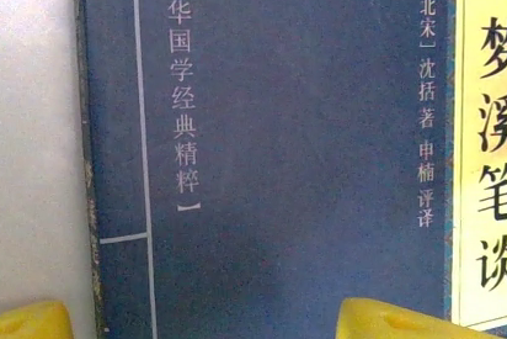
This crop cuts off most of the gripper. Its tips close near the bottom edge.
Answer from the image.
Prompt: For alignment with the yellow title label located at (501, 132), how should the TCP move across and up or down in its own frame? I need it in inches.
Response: right: 3.0; up: 0.9

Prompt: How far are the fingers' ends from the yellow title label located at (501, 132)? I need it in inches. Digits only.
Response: 3.5

